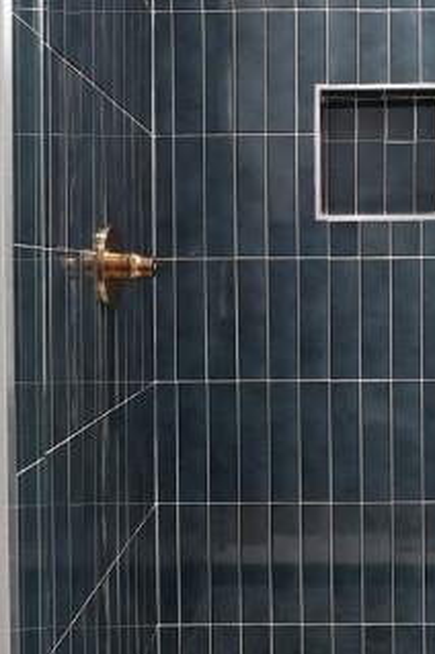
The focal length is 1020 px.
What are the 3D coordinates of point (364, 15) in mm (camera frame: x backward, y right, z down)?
(-2305, 335, -713)

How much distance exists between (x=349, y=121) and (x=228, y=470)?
0.86 meters

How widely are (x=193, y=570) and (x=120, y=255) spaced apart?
3.20 feet

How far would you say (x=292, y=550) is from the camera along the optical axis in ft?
7.82

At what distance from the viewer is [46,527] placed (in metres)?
1.36

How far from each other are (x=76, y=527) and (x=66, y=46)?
2.30ft

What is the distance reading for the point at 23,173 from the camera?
1.26 m

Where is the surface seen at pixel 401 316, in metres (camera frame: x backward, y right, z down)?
(-2.33, 0.42, -0.02)

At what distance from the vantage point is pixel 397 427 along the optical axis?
2.34m

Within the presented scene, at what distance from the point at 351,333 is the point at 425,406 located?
0.24 meters

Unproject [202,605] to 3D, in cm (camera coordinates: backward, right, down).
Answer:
(-241, -3, 65)

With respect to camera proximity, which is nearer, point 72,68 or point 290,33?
point 72,68

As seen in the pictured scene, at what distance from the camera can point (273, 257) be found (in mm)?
2366

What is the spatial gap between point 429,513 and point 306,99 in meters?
1.00

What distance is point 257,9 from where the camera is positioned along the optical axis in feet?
7.65

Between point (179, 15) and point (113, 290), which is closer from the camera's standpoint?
point (113, 290)

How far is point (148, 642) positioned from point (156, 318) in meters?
0.72

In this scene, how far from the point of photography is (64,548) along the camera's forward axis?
4.81 ft

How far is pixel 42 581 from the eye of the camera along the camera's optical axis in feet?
4.37

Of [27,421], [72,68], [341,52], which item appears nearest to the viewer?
[27,421]

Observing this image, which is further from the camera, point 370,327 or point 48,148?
point 370,327

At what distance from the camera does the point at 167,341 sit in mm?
2384

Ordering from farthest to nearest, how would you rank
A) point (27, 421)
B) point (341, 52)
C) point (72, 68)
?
1. point (341, 52)
2. point (72, 68)
3. point (27, 421)
